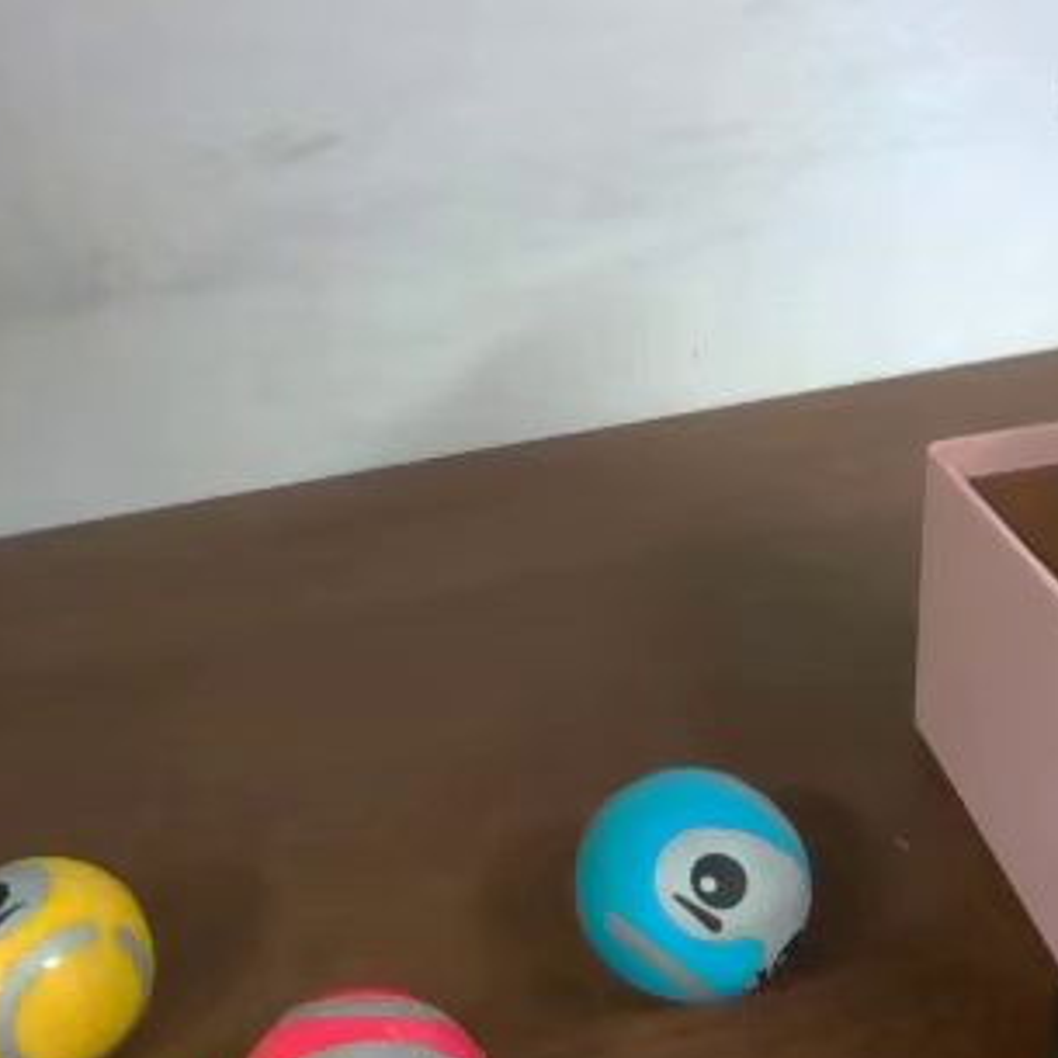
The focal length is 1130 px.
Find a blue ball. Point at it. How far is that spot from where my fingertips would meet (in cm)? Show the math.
Where the fingertips would meet: at (513, 1022), depth ≈ 9.5 cm
Blue ball: at (695, 875), depth ≈ 26.3 cm
Forward = object depth - fingertip depth = 26.3 - 9.5 = 16.8 cm
Right of the fingertips ≈ 4.1 cm
Down from the fingertips ≈ 2.5 cm
Total distance = sqrt(forward^2 + right^2 + down^2) = sqrt(16.8^2 + 4.1^2 + 2.5^2) = 17.5 cm
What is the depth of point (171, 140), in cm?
52.6
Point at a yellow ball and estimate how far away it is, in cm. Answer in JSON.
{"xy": [39, 934], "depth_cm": 27.7}
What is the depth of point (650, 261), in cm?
57.2
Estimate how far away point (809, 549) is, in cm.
47.9
